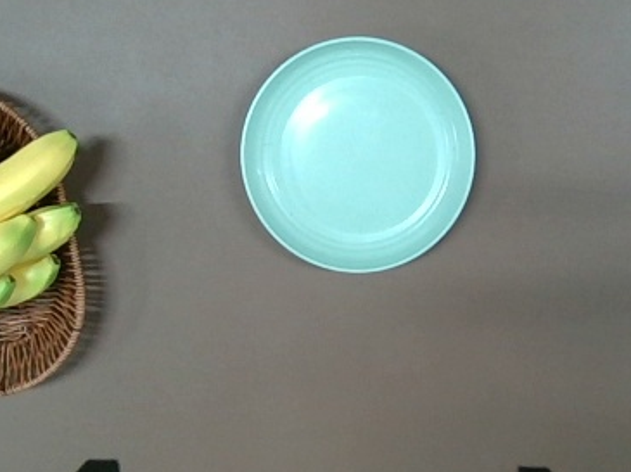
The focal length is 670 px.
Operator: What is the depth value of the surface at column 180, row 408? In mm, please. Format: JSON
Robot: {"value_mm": 649}
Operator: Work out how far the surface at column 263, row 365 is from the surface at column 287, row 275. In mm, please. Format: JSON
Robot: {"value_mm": 91}
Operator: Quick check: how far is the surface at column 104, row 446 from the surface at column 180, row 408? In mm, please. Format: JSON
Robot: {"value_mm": 88}
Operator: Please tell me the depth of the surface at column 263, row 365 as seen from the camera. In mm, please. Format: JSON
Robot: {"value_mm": 633}
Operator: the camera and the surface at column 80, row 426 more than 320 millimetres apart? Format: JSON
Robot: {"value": true}
